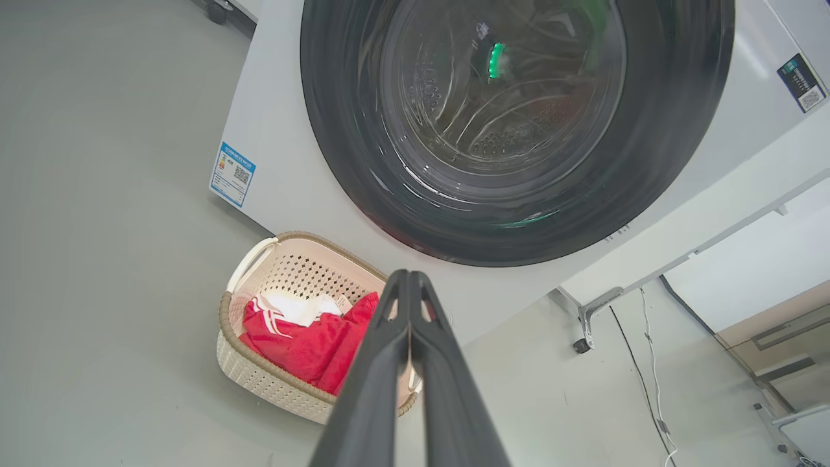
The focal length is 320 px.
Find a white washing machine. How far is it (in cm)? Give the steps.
Position in the image: (474, 135)
Endpoints: (212, 172), (729, 172)
Apparent size = 729 - 212 = 517 px
Real size ≈ 74.5 cm
Distance from the camera = focal length * real size / apparent size = 320 * 74.5 / 517 = 46.1 cm
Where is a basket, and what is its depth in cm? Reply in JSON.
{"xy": [295, 263], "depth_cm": 49.9}
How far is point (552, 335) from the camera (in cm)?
104.1
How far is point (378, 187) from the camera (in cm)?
44.6
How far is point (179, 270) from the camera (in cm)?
45.8
